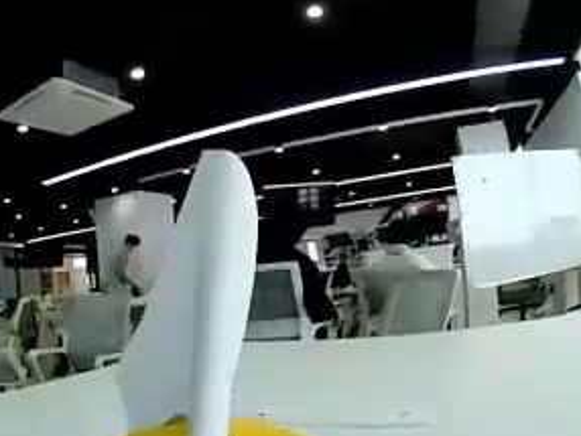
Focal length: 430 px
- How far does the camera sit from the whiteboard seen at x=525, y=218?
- It's about 187.2cm away.
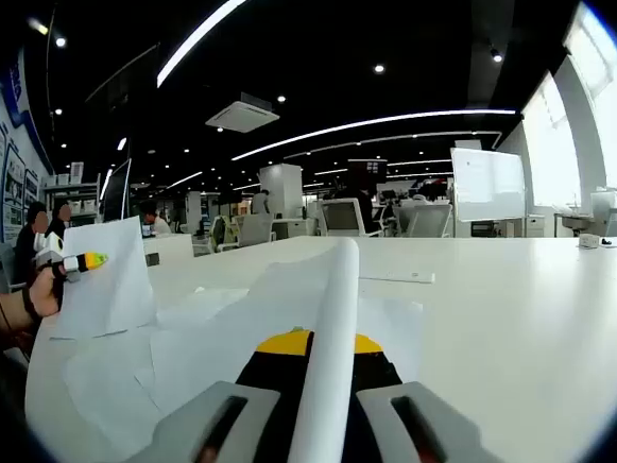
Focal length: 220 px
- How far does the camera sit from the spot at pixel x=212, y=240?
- It's about 244.8cm away.
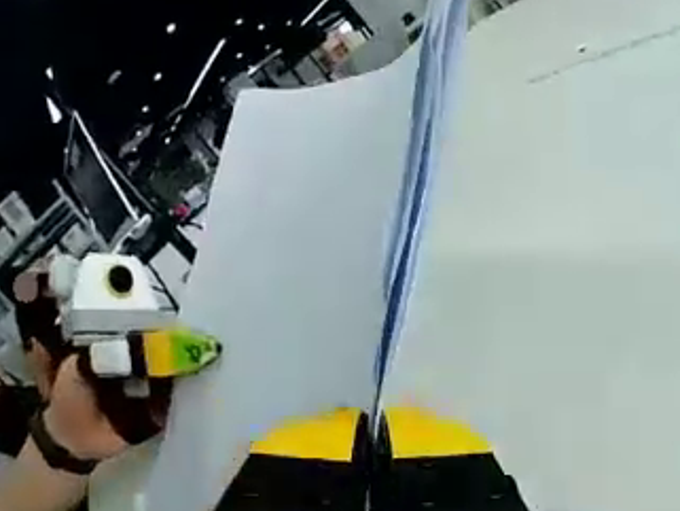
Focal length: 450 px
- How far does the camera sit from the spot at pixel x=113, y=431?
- It's about 29.1cm away.
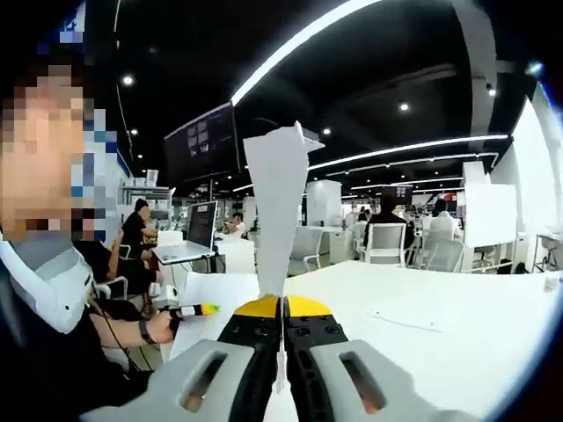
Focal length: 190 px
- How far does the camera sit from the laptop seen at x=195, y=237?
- It's about 93.8cm away.
